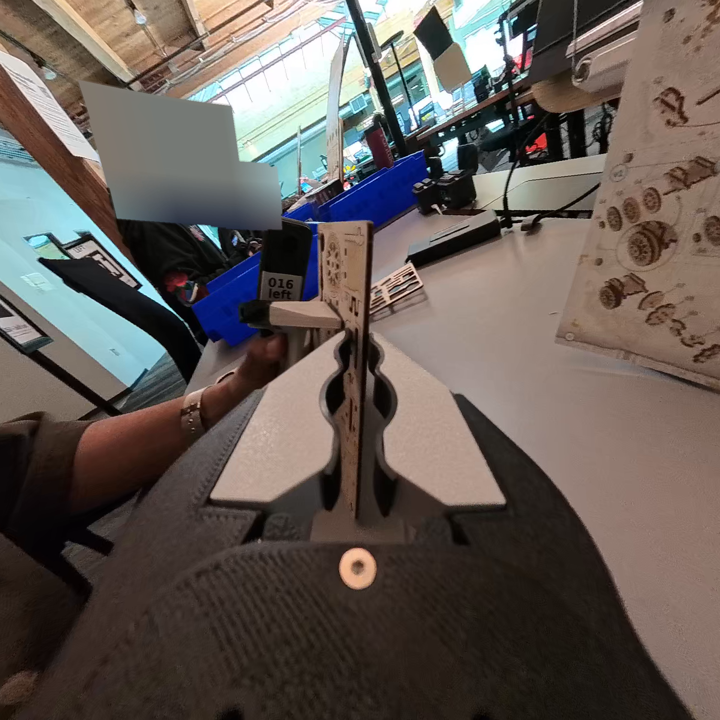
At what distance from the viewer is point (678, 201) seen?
14.2cm

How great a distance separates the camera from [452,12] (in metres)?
4.354

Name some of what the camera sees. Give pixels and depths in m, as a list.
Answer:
- grey tabletop (506,389): 0.208 m

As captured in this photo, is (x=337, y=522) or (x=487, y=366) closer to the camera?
(x=337, y=522)

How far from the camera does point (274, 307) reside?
197 mm

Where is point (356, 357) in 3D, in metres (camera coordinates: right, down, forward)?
(-0.002, -0.001, 0.150)

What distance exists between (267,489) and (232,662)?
0.093 feet

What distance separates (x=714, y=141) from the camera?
0.419 ft

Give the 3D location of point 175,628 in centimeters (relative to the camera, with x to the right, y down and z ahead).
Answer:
(-2.7, 3.9, 4.3)

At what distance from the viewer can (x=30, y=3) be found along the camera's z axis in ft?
9.690

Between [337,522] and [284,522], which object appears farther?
[337,522]

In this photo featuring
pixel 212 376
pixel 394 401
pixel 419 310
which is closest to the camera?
pixel 394 401

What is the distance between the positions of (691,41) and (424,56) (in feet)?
20.276

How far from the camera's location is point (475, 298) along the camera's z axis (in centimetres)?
31.6

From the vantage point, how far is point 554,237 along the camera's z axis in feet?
1.102

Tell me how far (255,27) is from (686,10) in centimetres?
690.9

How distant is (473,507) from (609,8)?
0.293 m

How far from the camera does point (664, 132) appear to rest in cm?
14.0
